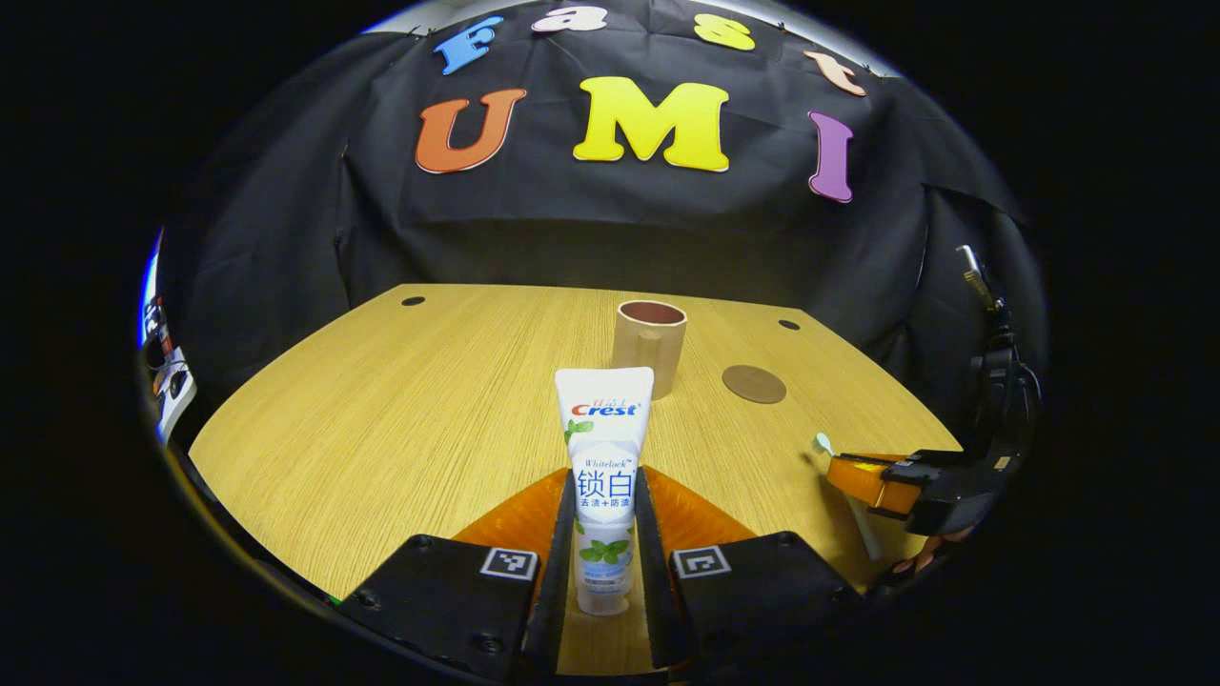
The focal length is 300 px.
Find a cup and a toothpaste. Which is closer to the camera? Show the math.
Cup: pixel (637, 351), depth ≈ 30.8 cm
Toothpaste: pixel (603, 393), depth ≈ 13.8 cm
Compare the depths: 13.8 < 30.8
Answer: toothpaste
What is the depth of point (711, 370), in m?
0.403
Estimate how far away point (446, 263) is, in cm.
63.7
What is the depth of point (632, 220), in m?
0.609
